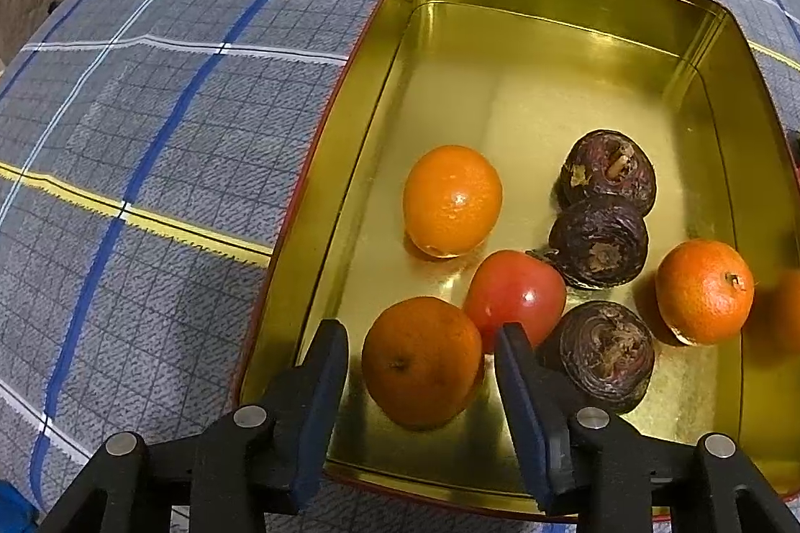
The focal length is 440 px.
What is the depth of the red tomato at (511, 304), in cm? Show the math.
Real size ≈ 3.0 cm
Opposite edges: (469, 284), (554, 326)
Size in the image = √((554 - 469)² + (326 - 284)²) = 95 px
Distance from the camera = focal length × real size / size in the image = 440 × 3.0 / 95 = 13.9 cm
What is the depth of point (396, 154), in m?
0.186
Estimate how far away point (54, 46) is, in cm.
24.2
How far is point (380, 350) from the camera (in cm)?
12.0
